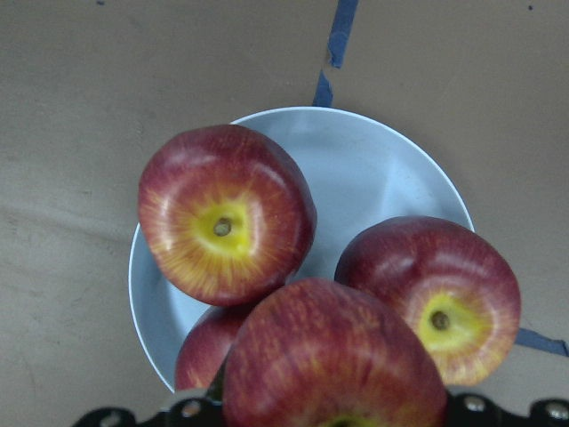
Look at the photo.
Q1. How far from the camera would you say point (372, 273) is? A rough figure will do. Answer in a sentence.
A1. It's roughly 17 cm from the lens.

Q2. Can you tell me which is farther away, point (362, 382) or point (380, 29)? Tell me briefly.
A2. Point (380, 29), by depth.

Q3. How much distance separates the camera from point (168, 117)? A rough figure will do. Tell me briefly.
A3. About 22 cm.

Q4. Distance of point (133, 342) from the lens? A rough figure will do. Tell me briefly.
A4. Depth: 24 cm.

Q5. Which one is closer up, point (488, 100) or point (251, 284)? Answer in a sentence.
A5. I'd say point (251, 284).

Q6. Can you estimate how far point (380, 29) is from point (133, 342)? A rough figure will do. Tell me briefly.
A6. Straight line: 22 cm.

